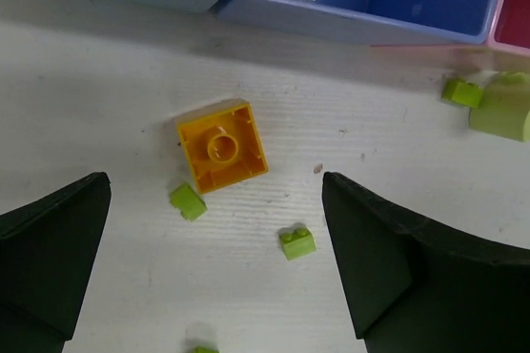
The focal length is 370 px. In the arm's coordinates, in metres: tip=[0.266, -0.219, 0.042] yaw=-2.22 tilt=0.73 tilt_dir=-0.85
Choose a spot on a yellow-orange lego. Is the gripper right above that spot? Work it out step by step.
Yellow-orange lego: pixel (217, 134)
Where the gripper would land: (209, 173)
Gap right in the picture ≈ 0.004 m
Gap up in the picture ≈ 0.017 m
Picture right, in the arm's axes = (cos(yaw), sin(yaw)) = (cos(-2.22), sin(-2.22)) = (-0.605, -0.797)
Picture up, in the arm's axes = (-sin(yaw), cos(yaw)) = (0.797, -0.605)
Move = gap right × picture right + gap up × picture up = 0.004 × (-0.605, -0.797) + 0.017 × (0.797, -0.605) = (0.011, -0.013) m
New position = tip + move = (0.266, -0.219) + (0.011, -0.013) = (0.277, -0.232) m
Distance to move = √(0.011² + (-0.013)²) = 0.017 m
Lined up (within 0.02 m)? 0.017 < 0.02, so yes
